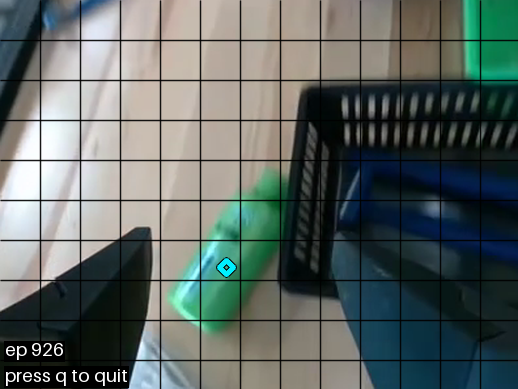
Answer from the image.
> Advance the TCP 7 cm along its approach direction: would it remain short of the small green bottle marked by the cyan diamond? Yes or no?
Yes.
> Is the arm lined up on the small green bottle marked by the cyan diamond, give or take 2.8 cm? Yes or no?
No.
